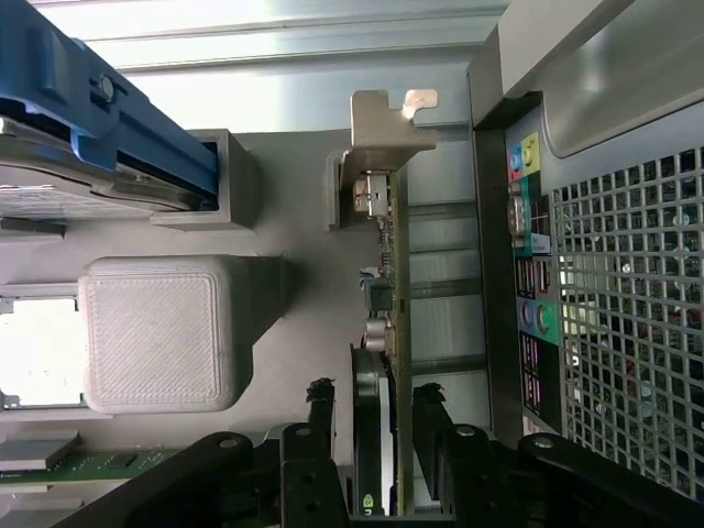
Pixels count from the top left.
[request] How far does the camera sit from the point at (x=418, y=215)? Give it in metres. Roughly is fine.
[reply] 0.22 metres
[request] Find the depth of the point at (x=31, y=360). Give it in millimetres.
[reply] 199 millimetres
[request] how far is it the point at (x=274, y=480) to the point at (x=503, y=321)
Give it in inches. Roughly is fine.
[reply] 6 inches
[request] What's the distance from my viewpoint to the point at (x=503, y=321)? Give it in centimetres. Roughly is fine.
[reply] 21 centimetres
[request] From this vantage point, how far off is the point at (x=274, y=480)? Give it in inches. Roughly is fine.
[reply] 4 inches
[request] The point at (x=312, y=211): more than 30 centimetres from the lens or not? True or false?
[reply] false
